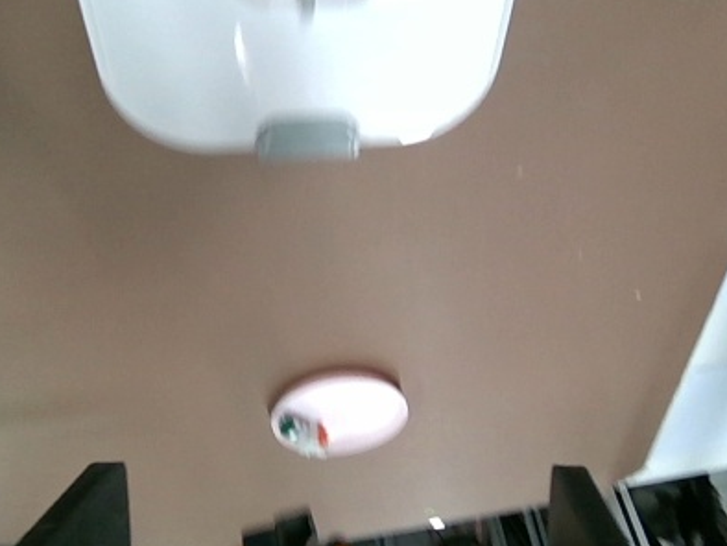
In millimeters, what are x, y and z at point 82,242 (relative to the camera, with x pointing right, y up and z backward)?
(-270, 30, -693)

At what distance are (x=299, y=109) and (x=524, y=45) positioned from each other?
0.846ft

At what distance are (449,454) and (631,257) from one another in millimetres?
459

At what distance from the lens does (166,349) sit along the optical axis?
83.3 cm

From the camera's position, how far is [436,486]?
1.199m

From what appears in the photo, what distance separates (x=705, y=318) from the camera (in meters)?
0.938

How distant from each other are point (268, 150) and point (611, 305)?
58.9 cm

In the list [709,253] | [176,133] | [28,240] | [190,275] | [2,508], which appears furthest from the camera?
[2,508]

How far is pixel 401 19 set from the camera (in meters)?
0.392

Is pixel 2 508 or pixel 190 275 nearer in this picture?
pixel 190 275

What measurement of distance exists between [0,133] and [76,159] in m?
0.061

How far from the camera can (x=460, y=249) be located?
2.530 feet

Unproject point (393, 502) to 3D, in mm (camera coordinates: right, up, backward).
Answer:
(52, -386, -1225)

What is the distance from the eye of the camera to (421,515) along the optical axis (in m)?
1.281

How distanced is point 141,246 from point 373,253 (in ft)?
0.770

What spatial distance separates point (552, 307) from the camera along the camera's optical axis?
87.1cm

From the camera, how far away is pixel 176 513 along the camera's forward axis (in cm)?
114.2

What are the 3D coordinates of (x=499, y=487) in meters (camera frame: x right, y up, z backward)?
(0.233, -0.368, -1.238)

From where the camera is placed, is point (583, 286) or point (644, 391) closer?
point (583, 286)

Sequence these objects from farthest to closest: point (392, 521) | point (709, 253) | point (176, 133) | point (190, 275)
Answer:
1. point (392, 521)
2. point (709, 253)
3. point (190, 275)
4. point (176, 133)

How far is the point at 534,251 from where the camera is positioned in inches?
31.08

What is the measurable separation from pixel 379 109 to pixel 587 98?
29.1 centimetres

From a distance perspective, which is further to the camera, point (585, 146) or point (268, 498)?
point (268, 498)
